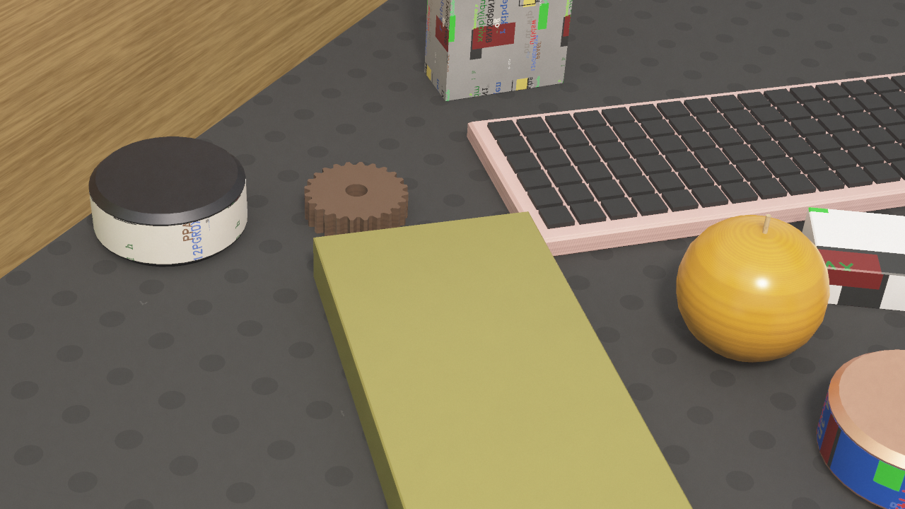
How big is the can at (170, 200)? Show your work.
Real size ≈ 8.3 cm
Endpoints: (91, 205), (246, 197)
Size in the image = sqrt((246 - 91)^2 + (205 - 197)^2) = 155 px
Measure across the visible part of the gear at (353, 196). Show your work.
Real size ≈ 5.9 cm
Endpoints: (305, 202), (407, 190)
Size in the image = sqrt((407 - 305)^2 + (202 - 190)^2) = 103 px
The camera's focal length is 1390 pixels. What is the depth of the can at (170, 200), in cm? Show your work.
Depth = focal length * real size / size in the image = 1390 * 8.3 / 155 = 74.4 cm
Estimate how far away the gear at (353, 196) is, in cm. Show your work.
Depth = focal length * real size / size in the image = 1390 * 5.9 / 103 = 79.6 cm
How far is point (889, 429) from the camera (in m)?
0.627
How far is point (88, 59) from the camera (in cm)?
112.1
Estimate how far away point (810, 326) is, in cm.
68.3
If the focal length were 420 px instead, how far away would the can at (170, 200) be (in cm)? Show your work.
Depth = focal length * real size / size in the image = 420 * 8.3 / 155 = 22.5 cm
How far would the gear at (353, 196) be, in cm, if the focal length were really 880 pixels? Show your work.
Depth = focal length * real size / size in the image = 880 * 5.9 / 103 = 50.4 cm
